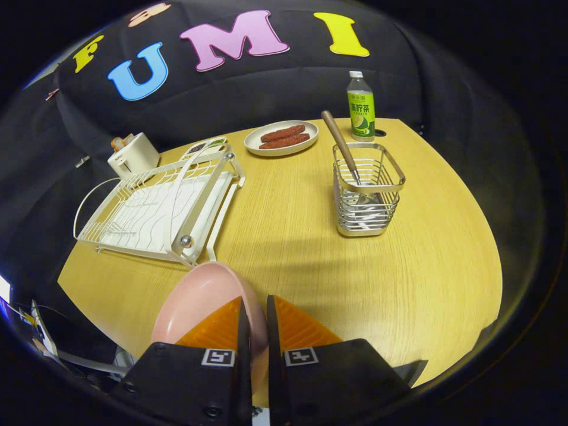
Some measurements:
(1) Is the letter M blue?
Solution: No, it's pink.
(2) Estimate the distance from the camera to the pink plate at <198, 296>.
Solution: The picture puts the pink plate at <198, 296> at a depth of 20.4cm.
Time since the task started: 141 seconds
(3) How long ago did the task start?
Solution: The task started 141 seconds ago.
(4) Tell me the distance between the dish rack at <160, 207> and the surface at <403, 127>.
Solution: Between the dish rack at <160, 207> and the surface at <403, 127>, the distance is 73.9cm.
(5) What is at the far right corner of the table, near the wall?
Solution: It is a plastic drink bottle with a green label.
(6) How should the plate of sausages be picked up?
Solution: Grip it by the rim and keep it level so the sausages don't roll off.
